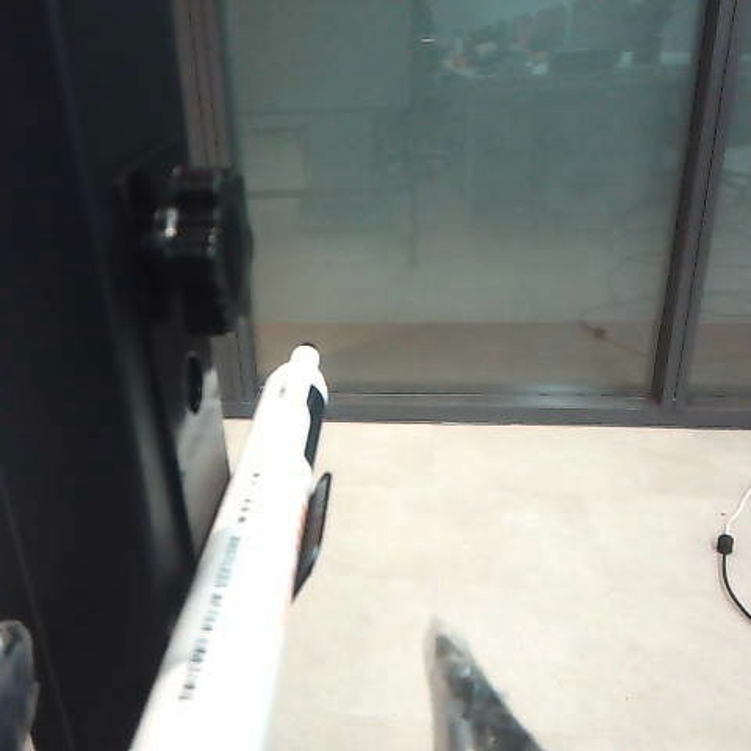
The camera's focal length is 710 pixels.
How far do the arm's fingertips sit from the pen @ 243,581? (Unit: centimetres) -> approx. 0.9 centimetres
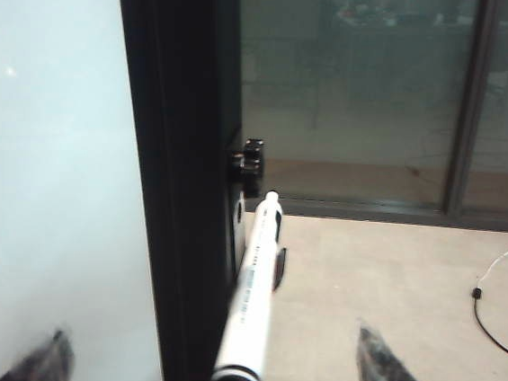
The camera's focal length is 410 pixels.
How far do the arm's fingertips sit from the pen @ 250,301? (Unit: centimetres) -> approx. 5.3 centimetres
